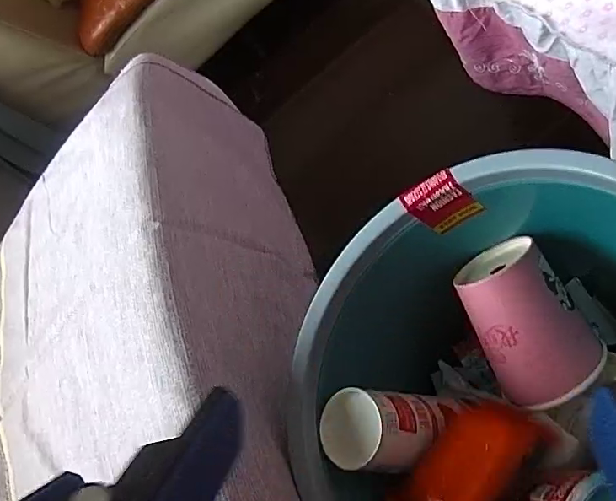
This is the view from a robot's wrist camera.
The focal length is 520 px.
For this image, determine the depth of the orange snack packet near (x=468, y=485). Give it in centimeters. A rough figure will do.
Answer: 22cm.
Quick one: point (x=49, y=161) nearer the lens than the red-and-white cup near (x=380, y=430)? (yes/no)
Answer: No.
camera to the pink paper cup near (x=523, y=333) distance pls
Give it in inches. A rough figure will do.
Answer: 10in.
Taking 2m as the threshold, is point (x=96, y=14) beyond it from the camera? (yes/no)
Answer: No.
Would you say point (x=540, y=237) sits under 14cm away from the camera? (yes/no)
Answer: No.
